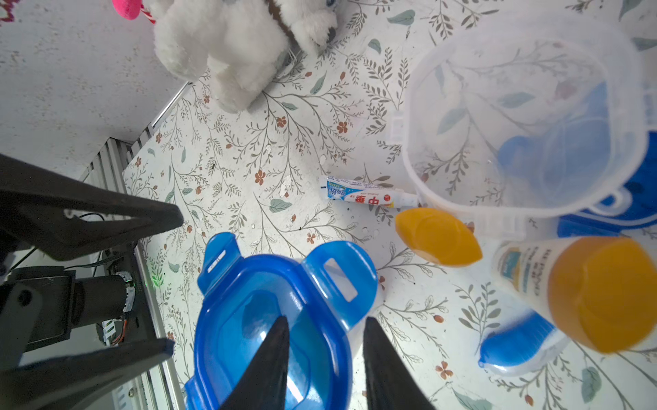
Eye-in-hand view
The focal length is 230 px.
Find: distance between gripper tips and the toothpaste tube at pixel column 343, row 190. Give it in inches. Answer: 6.5 inches
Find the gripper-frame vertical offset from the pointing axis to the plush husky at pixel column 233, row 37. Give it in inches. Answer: up 5.0 inches
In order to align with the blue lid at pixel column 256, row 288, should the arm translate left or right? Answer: left
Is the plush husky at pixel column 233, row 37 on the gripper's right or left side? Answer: left
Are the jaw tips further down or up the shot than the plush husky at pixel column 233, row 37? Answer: down
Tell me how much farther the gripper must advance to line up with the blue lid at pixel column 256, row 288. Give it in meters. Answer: 0.017 meters
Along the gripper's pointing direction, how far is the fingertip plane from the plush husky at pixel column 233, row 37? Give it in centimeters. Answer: 24.2 centimeters
